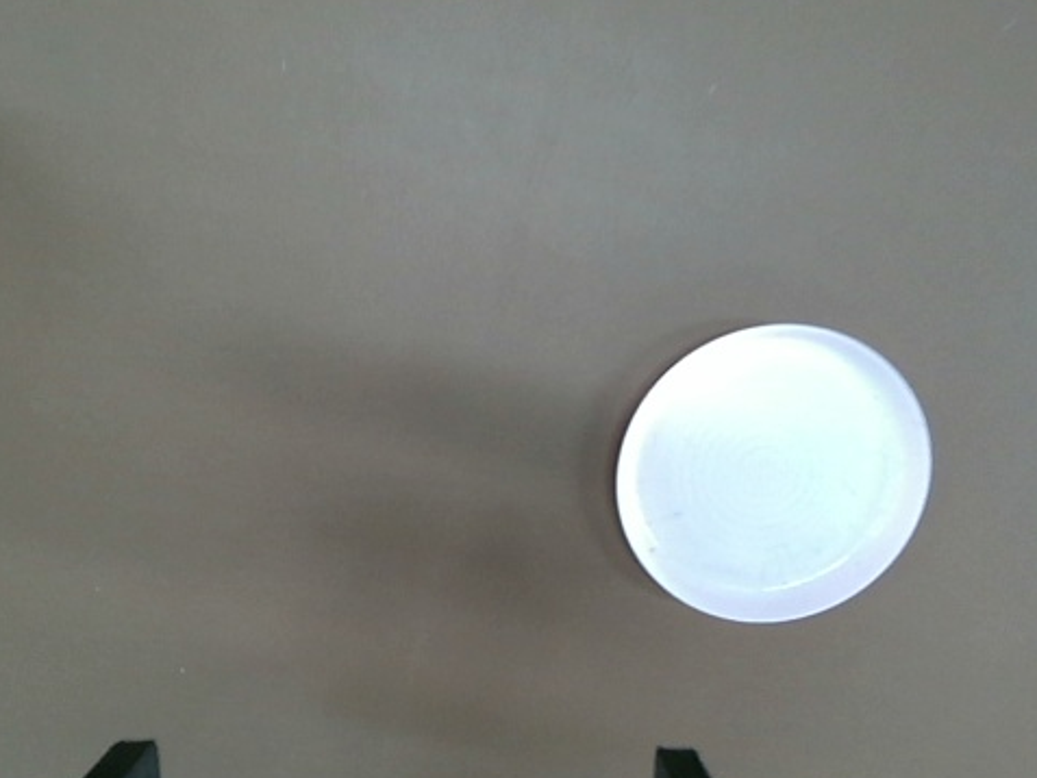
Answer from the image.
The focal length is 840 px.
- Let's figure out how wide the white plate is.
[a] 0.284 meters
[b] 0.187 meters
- b
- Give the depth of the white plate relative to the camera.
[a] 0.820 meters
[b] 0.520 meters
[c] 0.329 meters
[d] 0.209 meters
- b
